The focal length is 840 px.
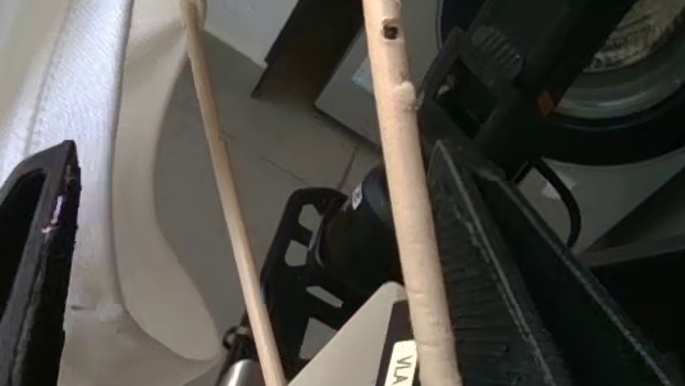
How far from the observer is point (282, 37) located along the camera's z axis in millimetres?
1615

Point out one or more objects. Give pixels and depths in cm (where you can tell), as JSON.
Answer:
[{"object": "washing machine", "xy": [638, 49], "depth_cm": 150.9}, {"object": "hanger", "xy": [402, 116]}]

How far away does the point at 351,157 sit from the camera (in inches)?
66.37

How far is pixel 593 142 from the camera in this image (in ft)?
4.953

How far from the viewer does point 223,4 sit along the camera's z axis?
157.1 centimetres

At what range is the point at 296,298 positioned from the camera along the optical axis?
26.16 inches

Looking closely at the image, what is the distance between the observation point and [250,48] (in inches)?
63.79
